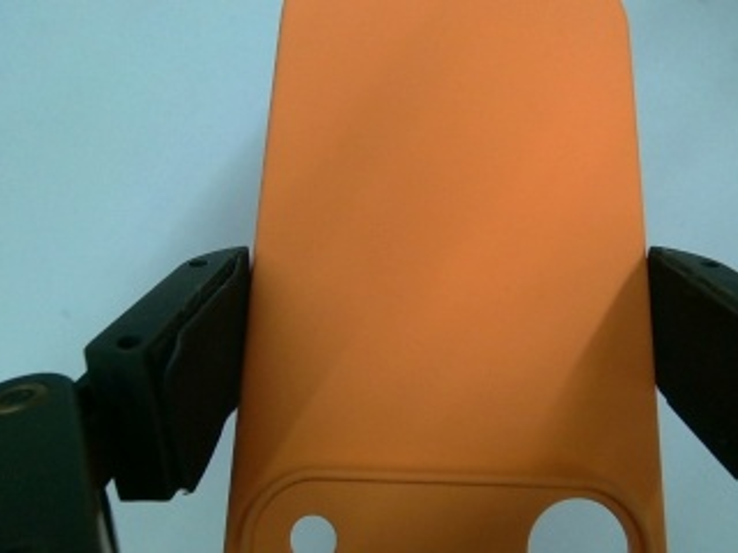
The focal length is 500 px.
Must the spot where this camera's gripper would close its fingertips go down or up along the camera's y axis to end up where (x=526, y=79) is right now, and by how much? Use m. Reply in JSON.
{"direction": "up", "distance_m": 0.040}

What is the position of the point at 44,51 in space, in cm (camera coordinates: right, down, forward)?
(-13.9, -9.7, 22.9)

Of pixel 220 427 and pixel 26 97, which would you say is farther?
pixel 26 97

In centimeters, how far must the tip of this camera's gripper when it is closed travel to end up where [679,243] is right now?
14.7

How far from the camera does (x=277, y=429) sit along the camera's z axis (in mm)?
86

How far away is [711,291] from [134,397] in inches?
3.34

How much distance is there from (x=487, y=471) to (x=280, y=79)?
82mm

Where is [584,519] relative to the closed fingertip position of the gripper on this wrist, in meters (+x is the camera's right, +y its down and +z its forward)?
(0.062, 0.091, 0.073)

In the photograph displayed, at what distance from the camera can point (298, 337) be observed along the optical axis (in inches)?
3.51

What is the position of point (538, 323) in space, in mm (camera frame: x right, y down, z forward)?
(30, 8, 86)

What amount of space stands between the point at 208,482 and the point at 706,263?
0.587 feet

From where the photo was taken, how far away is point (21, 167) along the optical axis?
0.718 ft

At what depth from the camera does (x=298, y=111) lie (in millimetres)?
98

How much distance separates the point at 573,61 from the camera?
0.312 feet

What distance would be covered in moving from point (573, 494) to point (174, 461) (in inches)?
2.46

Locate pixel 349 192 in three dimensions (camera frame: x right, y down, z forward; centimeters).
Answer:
(-0.3, -1.6, 9.3)

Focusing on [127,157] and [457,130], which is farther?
[127,157]

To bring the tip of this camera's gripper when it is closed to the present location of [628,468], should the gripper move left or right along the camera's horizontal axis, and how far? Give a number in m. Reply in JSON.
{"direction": "right", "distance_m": 0.024}

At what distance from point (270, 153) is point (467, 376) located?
0.181 feet

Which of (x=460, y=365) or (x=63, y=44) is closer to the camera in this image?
(x=460, y=365)

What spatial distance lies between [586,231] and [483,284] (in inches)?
0.87

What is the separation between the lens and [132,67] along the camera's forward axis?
22.6 cm

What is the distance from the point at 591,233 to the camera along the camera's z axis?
89mm

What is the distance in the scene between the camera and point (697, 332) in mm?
76

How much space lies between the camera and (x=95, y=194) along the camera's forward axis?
0.707 ft
